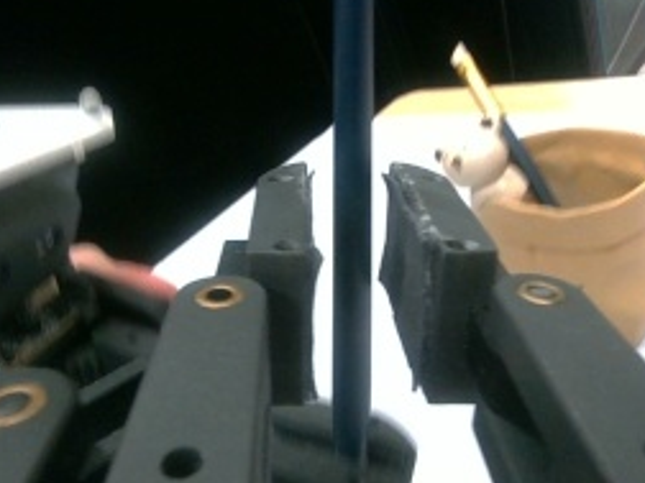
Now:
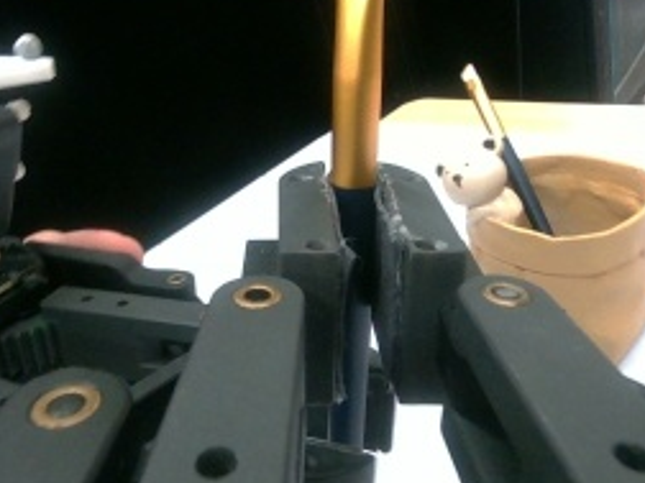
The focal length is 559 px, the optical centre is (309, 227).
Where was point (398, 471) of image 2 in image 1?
[424, 469]
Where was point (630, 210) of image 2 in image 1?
[639, 178]
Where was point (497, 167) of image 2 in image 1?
[496, 146]
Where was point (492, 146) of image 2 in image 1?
[489, 125]
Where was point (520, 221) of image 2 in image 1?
[526, 198]
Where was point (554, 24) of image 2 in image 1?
[540, 7]
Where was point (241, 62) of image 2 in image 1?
[231, 74]
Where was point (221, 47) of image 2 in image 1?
[209, 61]
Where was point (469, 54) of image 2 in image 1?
[458, 46]
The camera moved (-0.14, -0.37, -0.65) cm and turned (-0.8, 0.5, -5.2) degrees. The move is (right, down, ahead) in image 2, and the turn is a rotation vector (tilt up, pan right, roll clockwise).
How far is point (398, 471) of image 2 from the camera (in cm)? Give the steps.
Same point in image 1: (424, 469)
Lens distortion: small
Without the rotation = (424, 469) rotated by (0.8, -0.5, 5.2) degrees = (396, 469)
Disparity in x = 396 - 398 = -2 px, too small to triangulate
Depth: about 23.6 cm
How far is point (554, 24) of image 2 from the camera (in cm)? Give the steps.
Same point in image 1: (540, 7)
Lens distortion: small
Without the rotation = (540, 7) rotated by (0.8, -0.5, 5.2) degrees = (555, 21)
Disparity in y = 21 - 24 = -3 px, too small to triangulate
Depth: about 132.1 cm
